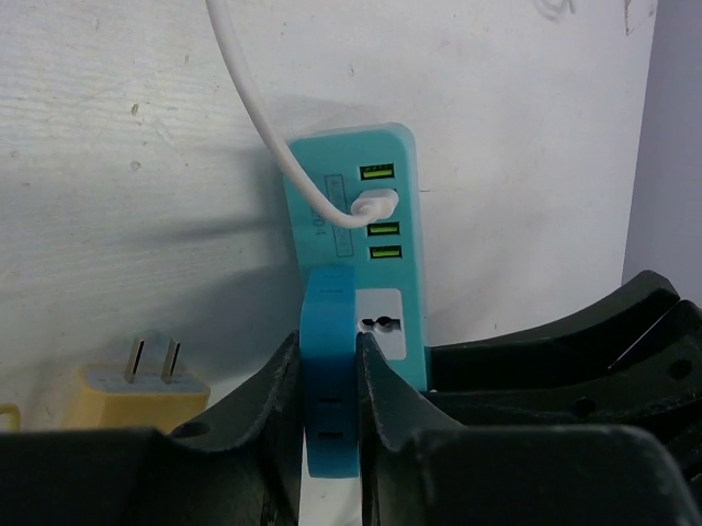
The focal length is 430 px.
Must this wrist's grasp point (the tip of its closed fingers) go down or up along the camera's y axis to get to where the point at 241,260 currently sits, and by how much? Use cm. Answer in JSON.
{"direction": "up", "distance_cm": 2.7}

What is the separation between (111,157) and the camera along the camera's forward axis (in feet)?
0.460

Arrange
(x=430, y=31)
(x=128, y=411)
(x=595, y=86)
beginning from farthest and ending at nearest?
(x=595, y=86) > (x=430, y=31) > (x=128, y=411)

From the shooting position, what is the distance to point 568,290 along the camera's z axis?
42.1 centimetres

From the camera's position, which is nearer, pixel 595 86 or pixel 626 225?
pixel 595 86

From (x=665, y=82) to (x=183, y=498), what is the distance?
0.661 m

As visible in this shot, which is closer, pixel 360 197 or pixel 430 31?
pixel 360 197

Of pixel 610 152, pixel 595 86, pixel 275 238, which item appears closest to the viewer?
pixel 275 238

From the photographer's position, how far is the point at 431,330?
0.899ft

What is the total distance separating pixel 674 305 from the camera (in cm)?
17.2

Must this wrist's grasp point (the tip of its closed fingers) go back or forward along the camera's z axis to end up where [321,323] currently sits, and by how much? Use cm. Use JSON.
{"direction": "back", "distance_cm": 2.4}

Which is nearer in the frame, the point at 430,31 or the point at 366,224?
the point at 366,224

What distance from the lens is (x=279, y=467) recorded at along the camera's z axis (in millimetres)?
87

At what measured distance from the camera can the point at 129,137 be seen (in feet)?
0.468

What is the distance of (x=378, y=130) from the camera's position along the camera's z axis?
0.488ft

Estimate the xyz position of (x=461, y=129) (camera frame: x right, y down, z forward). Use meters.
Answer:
(0.064, -0.084, 0.263)

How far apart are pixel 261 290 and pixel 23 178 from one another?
0.091 m

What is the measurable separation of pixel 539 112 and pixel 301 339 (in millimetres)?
291

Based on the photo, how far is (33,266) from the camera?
0.130 meters

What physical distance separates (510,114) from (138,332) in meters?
0.270

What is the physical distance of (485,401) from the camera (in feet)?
0.555

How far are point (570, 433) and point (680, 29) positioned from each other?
65.9 centimetres

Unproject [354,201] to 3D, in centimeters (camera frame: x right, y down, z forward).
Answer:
(-0.1, -2.3, 15.2)

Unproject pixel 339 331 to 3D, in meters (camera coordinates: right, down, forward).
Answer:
(-0.005, 0.019, 0.125)

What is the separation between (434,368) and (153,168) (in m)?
0.154

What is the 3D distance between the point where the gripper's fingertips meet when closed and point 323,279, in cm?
2.0

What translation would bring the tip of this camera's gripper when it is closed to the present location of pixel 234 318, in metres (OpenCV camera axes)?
(-0.044, -0.003, 0.031)
